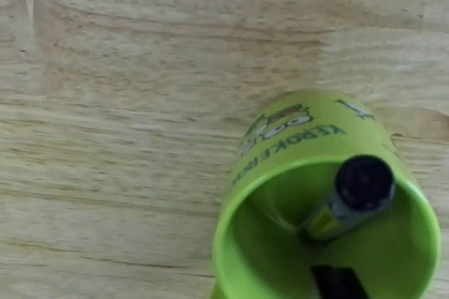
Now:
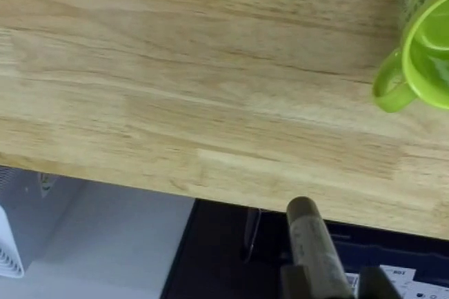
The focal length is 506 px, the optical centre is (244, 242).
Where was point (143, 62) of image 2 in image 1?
out of view
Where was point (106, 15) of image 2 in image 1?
out of view
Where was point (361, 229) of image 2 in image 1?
out of view
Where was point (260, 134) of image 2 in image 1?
out of view
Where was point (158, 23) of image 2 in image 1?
out of view
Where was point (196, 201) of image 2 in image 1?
out of view
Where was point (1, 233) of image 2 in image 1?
out of view
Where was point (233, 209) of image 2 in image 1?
out of view
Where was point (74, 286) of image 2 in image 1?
out of view
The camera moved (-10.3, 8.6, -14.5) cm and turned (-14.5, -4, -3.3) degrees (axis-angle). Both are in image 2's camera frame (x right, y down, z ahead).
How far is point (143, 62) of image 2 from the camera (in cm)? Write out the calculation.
Match in image 1: out of view, so can't triangulate
Depth by eye ≈ 47.9 cm
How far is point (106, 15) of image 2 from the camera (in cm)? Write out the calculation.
Match in image 1: out of view, so can't triangulate
Depth by eye ≈ 45.2 cm
